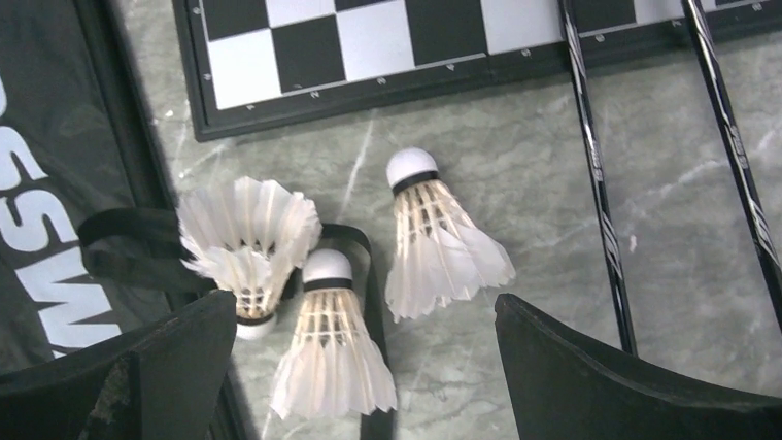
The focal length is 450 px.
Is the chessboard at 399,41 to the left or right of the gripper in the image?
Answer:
right
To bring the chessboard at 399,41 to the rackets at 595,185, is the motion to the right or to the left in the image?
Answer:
right
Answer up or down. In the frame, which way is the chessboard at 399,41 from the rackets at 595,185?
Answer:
up
